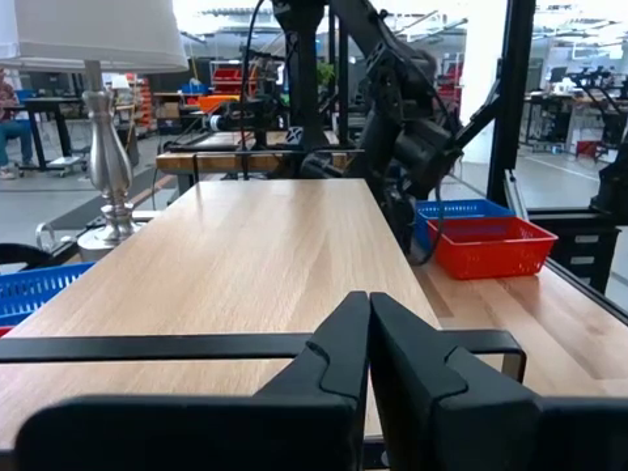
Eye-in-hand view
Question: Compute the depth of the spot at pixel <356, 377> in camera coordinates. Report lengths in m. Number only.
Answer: 0.062

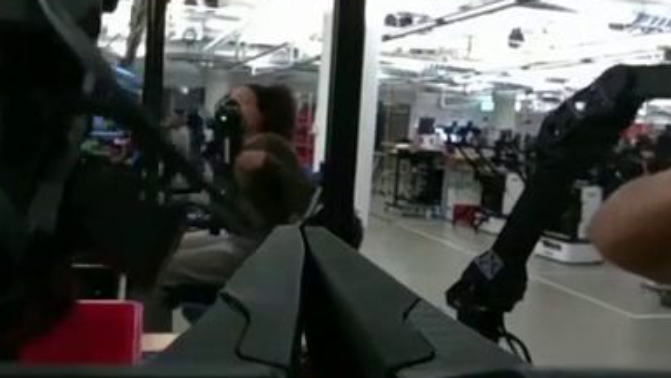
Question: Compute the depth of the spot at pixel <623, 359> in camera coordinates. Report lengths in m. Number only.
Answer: 3.526

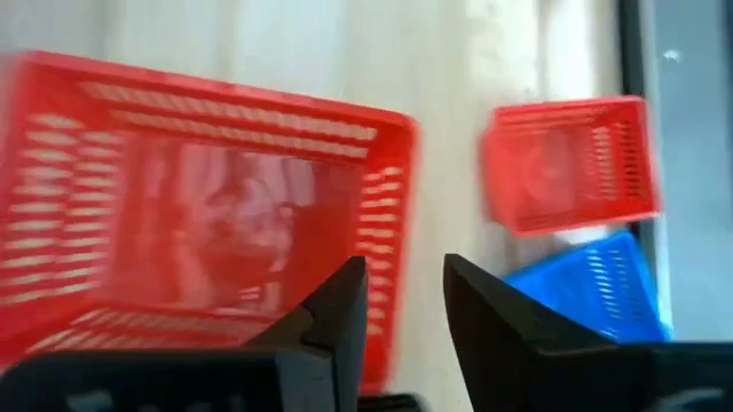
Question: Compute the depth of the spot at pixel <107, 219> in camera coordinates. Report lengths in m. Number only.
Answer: 0.290

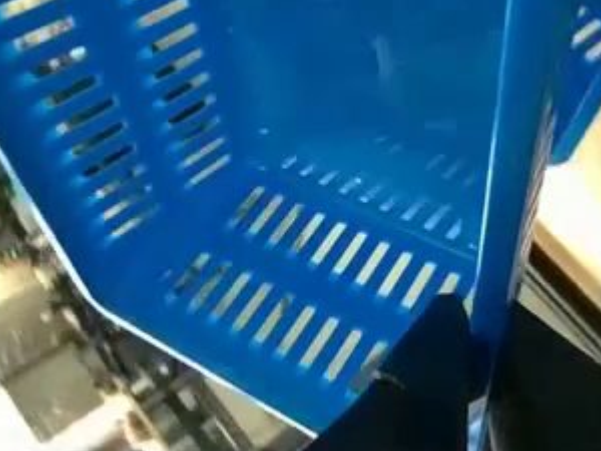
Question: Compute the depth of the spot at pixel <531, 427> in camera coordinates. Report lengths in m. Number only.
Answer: 0.068

